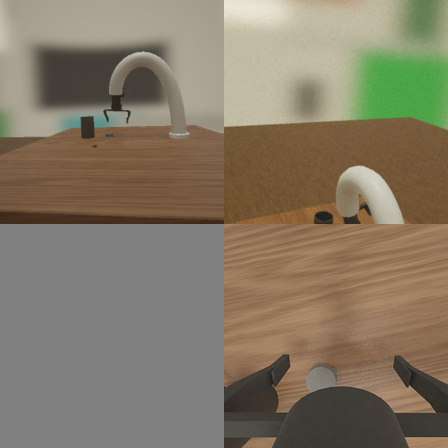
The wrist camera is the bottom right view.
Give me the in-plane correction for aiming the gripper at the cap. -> 3.0 cm left and 5.0 cm down
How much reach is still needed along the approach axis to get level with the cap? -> 4.2 cm
